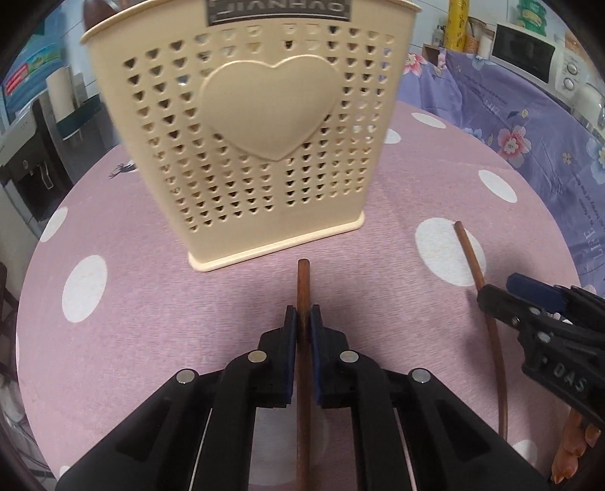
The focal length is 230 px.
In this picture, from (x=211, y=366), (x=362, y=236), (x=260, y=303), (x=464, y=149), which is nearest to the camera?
(x=211, y=366)

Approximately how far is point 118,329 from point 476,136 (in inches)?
41.26

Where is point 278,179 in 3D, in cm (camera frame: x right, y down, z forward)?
(-1.2, -3.7, 11.3)

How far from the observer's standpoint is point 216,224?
0.407ft

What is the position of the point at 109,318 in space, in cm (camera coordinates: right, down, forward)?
(-14.2, 4.8, 12.2)

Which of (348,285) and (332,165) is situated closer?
(332,165)

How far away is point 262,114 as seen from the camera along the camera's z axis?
80 millimetres

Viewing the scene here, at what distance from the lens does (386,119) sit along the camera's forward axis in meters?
0.101

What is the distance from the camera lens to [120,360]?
0.105 metres

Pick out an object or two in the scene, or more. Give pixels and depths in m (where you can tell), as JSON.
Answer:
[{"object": "microwave", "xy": [529, 49]}, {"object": "cream perforated utensil holder", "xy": [260, 132], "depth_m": 0.087}, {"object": "brown chopstick", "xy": [302, 286], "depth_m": 0.139}]

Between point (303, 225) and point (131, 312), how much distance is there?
0.449ft

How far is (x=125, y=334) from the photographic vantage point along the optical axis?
0.382 feet

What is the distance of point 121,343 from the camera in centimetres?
11.2

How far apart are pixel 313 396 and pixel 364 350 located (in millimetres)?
37

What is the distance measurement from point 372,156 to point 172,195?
0.109 meters

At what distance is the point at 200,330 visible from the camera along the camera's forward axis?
12.3 cm

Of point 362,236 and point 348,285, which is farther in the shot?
point 362,236

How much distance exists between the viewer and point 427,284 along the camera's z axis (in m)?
0.142
